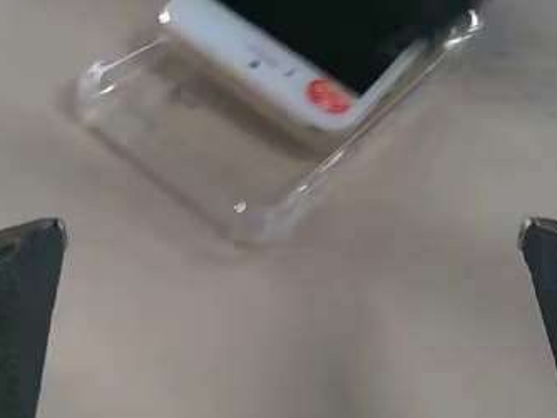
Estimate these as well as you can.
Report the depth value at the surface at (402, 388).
12.7 centimeters
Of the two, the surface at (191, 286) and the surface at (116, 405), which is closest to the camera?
the surface at (116, 405)
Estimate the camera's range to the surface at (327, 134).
15.8 centimeters
